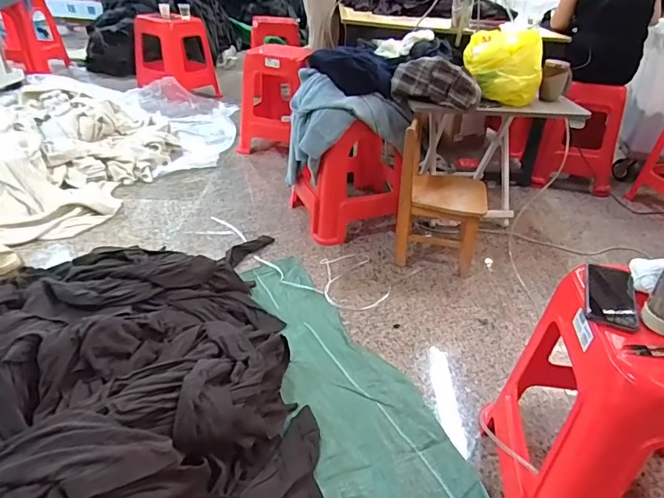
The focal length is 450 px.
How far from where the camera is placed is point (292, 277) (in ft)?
4.974

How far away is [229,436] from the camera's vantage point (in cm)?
92.8

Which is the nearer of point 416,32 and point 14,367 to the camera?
point 14,367

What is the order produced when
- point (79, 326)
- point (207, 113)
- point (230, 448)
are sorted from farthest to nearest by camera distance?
1. point (207, 113)
2. point (79, 326)
3. point (230, 448)

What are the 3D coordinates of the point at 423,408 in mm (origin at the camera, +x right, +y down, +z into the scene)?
(228, 391, 1105)

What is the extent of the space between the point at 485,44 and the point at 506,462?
129.5cm

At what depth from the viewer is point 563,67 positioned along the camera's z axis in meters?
1.487

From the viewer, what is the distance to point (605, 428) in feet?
2.043

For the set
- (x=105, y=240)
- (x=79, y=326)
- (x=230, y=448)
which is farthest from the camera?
(x=105, y=240)

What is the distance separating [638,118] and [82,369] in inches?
93.60

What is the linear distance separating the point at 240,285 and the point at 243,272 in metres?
0.155

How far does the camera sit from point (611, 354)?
1.976 feet

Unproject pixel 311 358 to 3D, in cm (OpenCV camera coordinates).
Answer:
(-4.9, 29.2, 123.9)

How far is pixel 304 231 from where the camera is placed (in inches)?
69.64

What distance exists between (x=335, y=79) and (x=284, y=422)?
40.40 inches

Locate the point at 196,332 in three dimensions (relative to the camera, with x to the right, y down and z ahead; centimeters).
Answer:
(-31.3, 19.7, 113.0)

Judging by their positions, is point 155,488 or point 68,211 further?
point 68,211

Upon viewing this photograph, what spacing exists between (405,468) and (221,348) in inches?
19.45

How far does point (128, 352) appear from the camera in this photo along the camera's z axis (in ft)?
3.493

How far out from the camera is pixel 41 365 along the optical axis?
3.301 feet

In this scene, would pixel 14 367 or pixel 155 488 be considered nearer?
pixel 155 488

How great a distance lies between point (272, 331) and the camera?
1.343 m

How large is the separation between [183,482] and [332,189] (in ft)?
3.337
